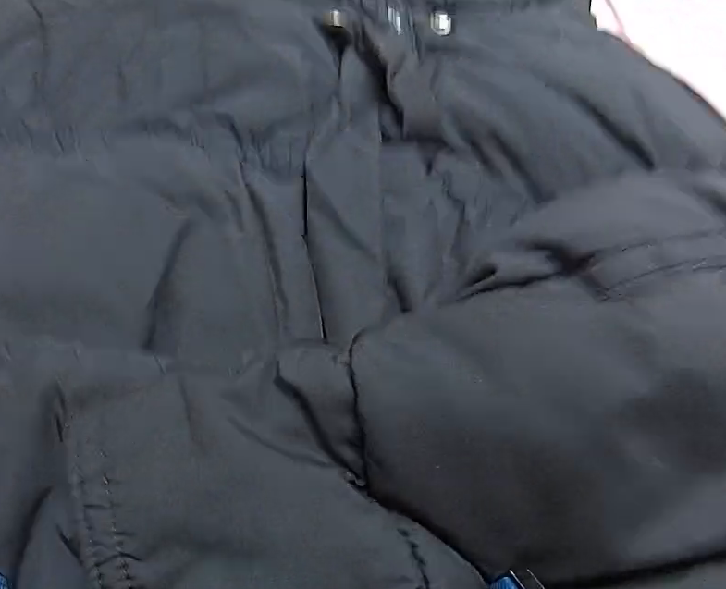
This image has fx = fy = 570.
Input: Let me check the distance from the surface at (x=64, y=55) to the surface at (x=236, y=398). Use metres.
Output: 0.162 metres
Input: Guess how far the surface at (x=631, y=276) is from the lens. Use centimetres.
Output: The camera is 12.1 centimetres from the surface at (x=631, y=276).
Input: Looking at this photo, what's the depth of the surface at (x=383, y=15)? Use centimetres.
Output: About 24.2 centimetres.
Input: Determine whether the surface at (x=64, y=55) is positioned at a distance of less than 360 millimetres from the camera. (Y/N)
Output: Y
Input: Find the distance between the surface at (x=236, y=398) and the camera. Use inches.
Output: It's 4.3 inches away.
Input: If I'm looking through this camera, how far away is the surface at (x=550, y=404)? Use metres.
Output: It's 0.105 metres away.
